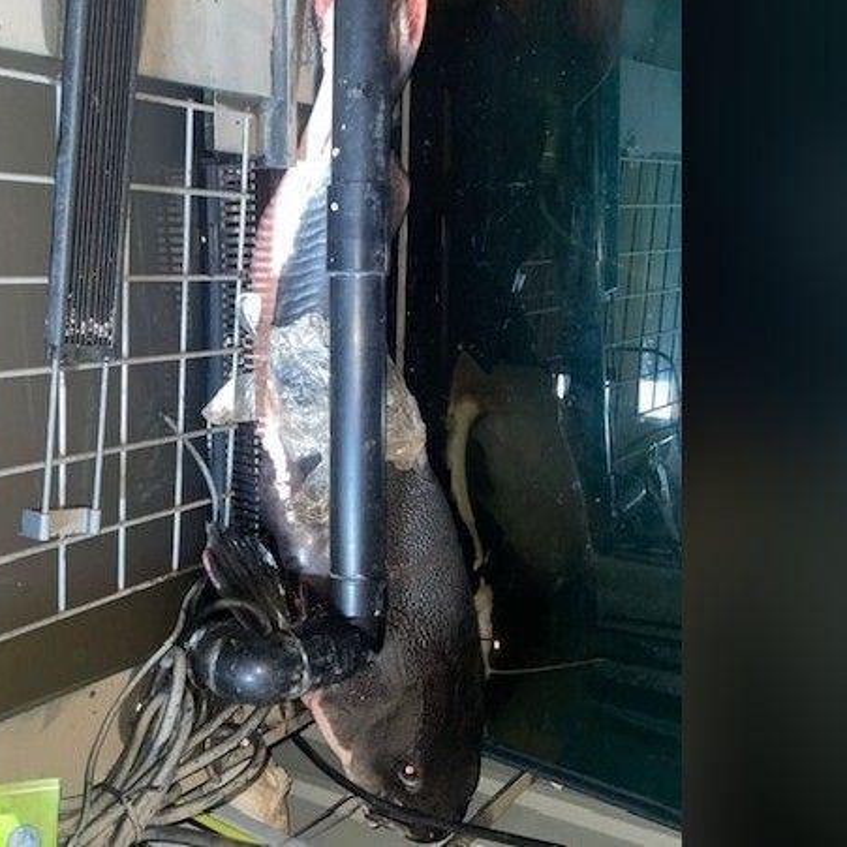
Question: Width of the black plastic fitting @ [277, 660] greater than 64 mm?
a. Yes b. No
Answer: b. No

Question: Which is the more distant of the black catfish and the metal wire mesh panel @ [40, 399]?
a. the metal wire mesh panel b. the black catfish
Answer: b. the black catfish

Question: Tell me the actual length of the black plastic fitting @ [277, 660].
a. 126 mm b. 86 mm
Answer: a. 126 mm

